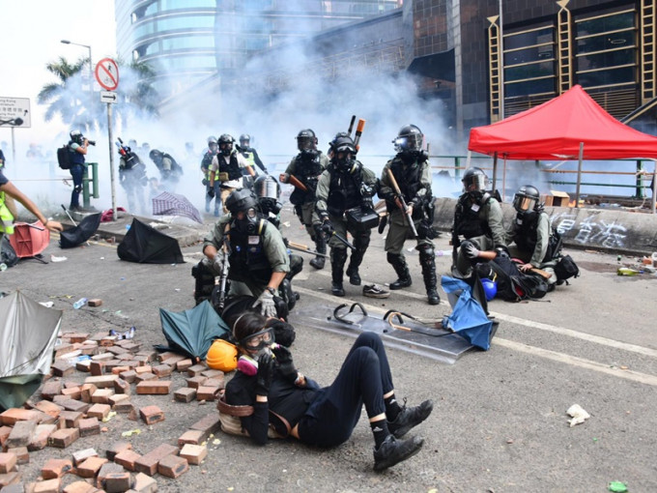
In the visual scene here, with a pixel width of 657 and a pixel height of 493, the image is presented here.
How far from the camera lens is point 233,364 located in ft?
14.5

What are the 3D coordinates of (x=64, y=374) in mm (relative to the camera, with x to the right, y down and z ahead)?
(-1941, 940, 4441)

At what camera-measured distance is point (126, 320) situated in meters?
5.88

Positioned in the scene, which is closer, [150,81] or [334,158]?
[334,158]

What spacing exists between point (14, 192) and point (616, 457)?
505cm

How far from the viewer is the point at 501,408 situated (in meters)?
3.80

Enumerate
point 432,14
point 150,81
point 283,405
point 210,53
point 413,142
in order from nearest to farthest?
point 283,405
point 413,142
point 432,14
point 150,81
point 210,53

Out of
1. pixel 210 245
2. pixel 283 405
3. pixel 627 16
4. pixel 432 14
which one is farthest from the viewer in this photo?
pixel 432 14

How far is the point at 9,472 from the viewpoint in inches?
121

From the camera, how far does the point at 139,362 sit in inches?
181

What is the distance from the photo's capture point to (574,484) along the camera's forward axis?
2945mm

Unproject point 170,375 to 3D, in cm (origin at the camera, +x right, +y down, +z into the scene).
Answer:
(-116, 95, 446)

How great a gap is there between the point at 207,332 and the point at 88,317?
6.25 ft

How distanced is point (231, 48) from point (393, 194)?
1329 inches

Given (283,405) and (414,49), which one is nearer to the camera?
(283,405)

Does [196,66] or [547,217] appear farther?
[196,66]

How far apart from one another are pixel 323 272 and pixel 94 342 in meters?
3.55

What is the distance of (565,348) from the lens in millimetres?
4891

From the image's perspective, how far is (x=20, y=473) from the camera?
3137 millimetres

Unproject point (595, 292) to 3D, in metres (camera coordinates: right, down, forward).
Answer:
(2.97, 0.51, 6.71)

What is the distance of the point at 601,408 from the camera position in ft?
12.4

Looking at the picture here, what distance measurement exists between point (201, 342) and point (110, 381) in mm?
763

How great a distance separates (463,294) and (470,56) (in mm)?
20149
